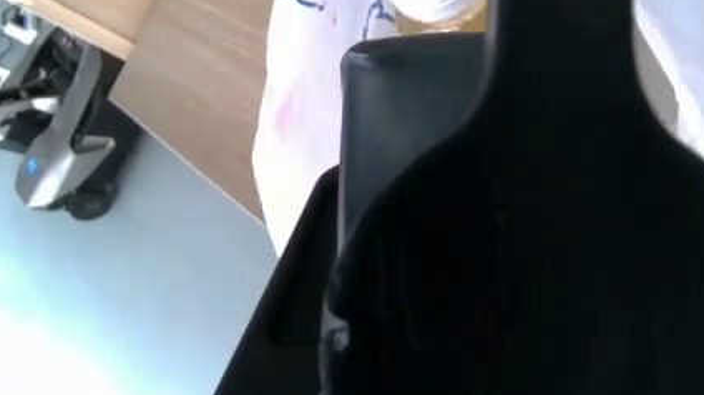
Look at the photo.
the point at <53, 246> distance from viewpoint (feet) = 6.2
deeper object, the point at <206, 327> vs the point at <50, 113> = point at <50, 113>
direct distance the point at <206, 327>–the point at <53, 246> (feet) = 2.7
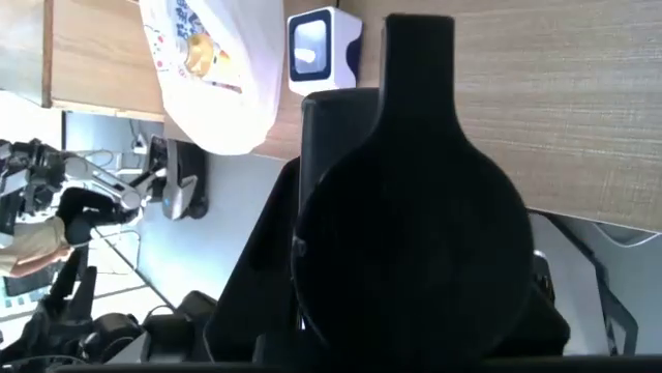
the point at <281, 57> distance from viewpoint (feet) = 1.9
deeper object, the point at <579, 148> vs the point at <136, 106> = point at <136, 106>
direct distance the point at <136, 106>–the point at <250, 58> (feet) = 1.8
